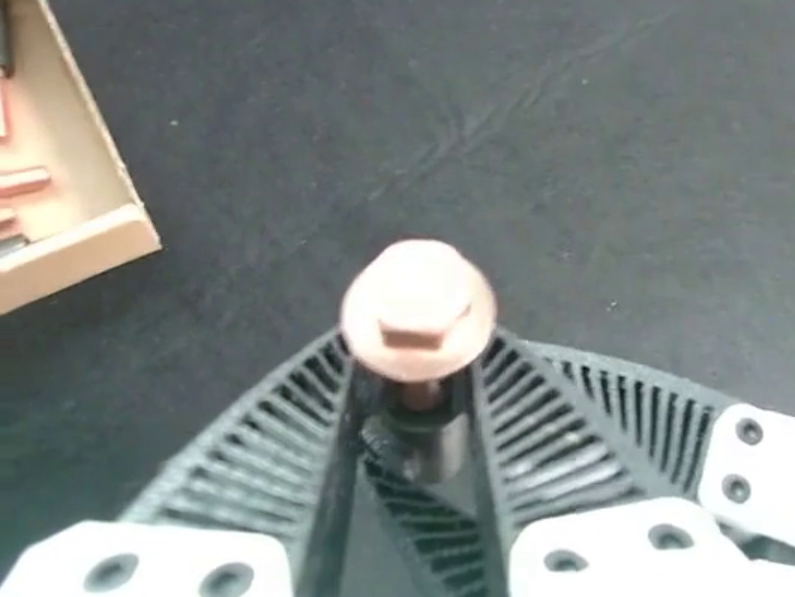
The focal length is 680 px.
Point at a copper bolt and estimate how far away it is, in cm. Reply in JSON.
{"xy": [417, 312], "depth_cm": 10.8}
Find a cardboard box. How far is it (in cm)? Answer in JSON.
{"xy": [48, 255], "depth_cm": 22.7}
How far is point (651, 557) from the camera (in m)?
0.074
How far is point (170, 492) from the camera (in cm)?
8.5
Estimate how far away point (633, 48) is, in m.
0.352
